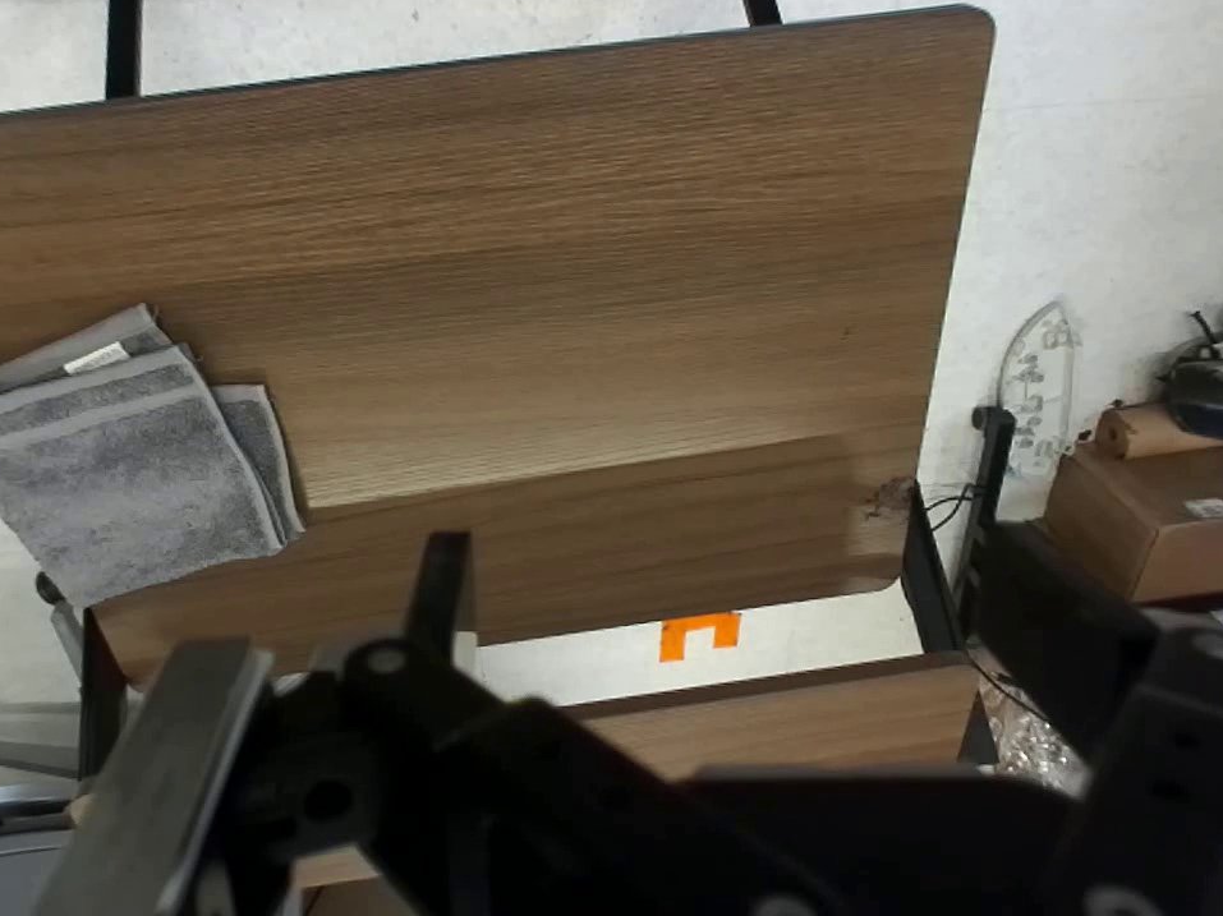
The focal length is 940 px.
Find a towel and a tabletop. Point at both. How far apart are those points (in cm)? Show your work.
Towel: at (114, 475), depth ≈ 58.4 cm
Tabletop: at (548, 253), depth ≈ 55.3 cm
Gap in the image plane ≈ 30.2 cm
Depth gap = 58.4 - 55.3 = 3.1 cm
Straight-line distance = √(gap in the image plane² + depth gap²) = √(30.2² + 3.1²) = 30.4 cm
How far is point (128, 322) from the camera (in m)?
0.545
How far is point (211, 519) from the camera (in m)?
0.612
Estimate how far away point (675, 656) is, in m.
1.505
